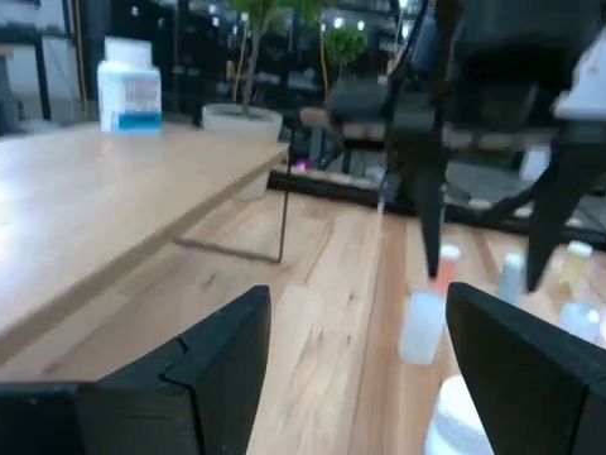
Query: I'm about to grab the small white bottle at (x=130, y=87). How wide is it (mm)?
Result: Maybe 54 millimeters.
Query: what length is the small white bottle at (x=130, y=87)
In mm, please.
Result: About 83 millimeters.
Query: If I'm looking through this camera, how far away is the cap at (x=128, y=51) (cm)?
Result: 36.3 centimeters, roughly.
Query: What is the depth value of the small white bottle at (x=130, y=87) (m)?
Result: Close to 0.372 meters.
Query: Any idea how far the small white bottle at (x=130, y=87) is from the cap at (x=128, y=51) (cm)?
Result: I get 3.1 centimeters.
